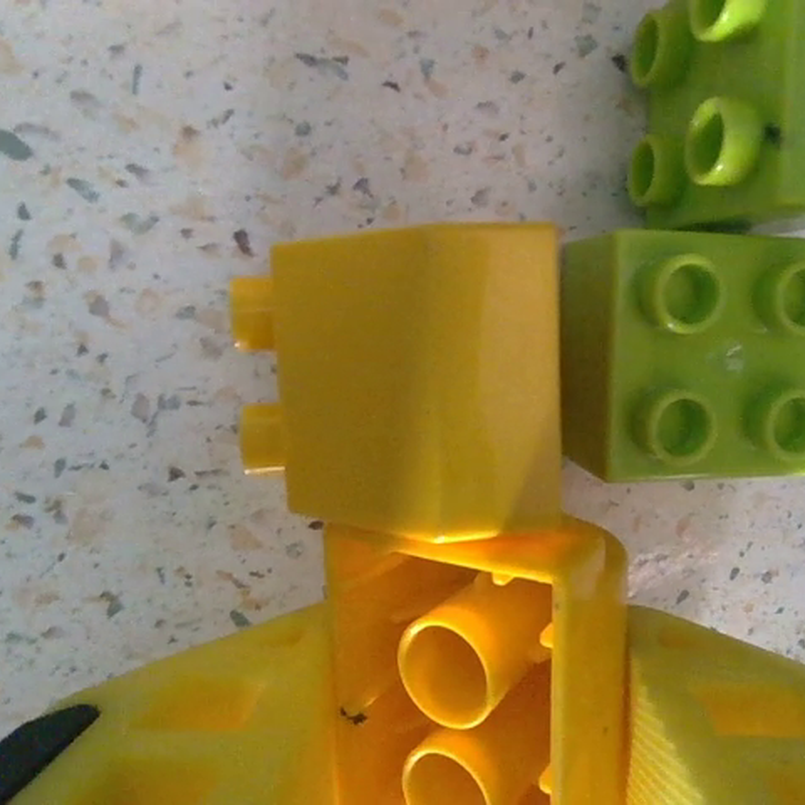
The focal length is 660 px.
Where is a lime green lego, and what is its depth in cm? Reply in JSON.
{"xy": [698, 353], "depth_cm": 8.0}
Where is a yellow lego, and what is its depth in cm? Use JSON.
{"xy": [458, 678], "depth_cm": 7.4}
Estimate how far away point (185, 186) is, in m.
0.085
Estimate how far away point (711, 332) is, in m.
0.080
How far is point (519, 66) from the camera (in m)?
0.092
